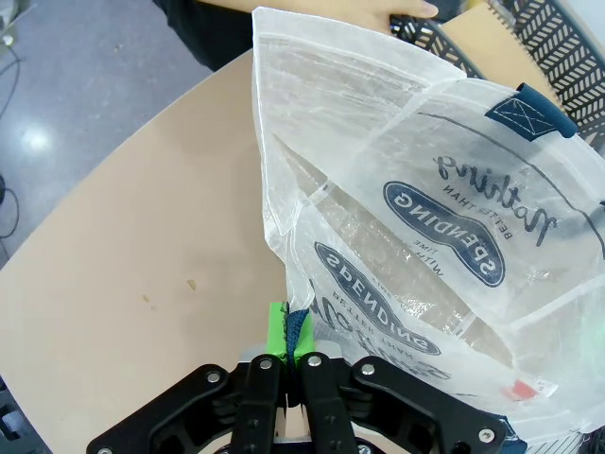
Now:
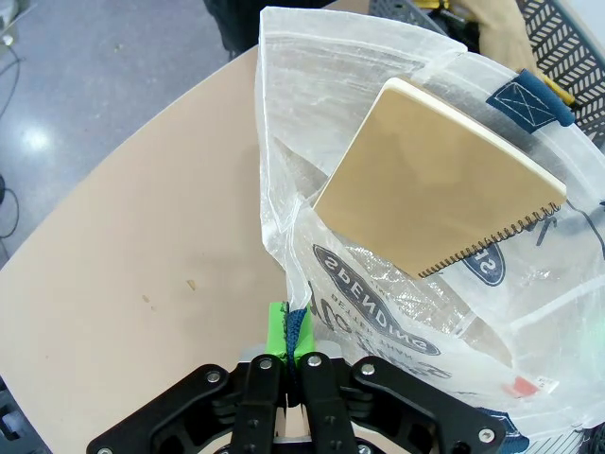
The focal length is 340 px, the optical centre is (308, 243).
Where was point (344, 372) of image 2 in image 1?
on the gripper
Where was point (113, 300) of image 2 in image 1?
[113, 300]
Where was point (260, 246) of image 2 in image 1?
[261, 243]
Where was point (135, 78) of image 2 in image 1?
[135, 78]
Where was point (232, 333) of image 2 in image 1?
[231, 333]
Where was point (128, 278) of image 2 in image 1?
[127, 278]
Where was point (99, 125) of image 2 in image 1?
[99, 125]
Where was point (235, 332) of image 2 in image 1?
[235, 332]
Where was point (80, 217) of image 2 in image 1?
[80, 217]
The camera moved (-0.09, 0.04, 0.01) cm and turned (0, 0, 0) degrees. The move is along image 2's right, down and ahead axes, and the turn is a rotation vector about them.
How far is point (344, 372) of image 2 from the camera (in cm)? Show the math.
Match in image 1: it moves with the camera, so can't triangulate
Depth by eye ≈ 10.8 cm
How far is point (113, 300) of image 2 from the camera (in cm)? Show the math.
Match in image 1: (113, 300)
Lens distortion: too large to triangulate
Depth by eye ≈ 35.6 cm
